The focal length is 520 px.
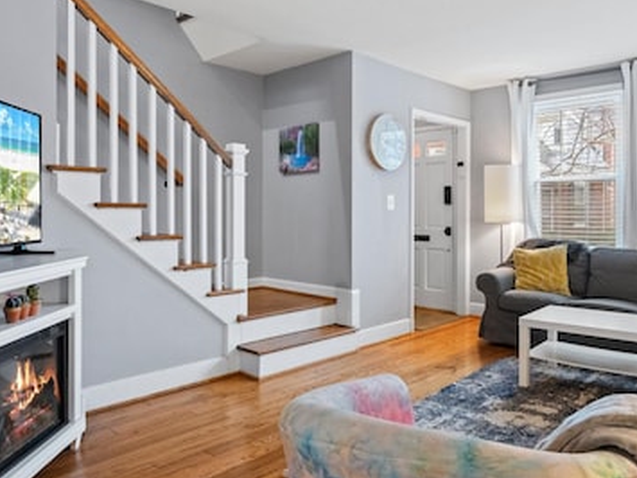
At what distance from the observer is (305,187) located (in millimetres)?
4806

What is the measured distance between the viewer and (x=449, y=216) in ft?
18.1

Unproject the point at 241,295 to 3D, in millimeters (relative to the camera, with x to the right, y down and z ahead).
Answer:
(-519, 399, 3854)

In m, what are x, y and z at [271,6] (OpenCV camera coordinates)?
(-0.28, -1.52, 3.41)

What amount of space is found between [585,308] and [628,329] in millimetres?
939

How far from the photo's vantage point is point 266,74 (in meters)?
5.23

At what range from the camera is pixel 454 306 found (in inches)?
219

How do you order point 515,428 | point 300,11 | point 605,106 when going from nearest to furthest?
point 515,428, point 300,11, point 605,106

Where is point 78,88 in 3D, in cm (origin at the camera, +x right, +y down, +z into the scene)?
(-162, -104, 385)

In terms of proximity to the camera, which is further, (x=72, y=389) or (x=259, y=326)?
(x=259, y=326)

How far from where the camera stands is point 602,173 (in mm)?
4449

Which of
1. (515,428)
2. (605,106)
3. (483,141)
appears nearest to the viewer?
(515,428)

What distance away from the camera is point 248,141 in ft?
17.1

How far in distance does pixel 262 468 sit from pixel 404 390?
1.37m

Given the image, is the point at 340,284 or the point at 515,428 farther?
the point at 340,284

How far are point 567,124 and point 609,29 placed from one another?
1.36 m

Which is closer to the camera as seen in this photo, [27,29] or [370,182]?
[27,29]

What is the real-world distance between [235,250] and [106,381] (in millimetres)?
1130

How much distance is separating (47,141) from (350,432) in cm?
282

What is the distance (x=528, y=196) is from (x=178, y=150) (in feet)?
10.8

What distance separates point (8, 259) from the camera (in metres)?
2.46

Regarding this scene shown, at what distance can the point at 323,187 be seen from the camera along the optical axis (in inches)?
181

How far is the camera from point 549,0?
3.00 m
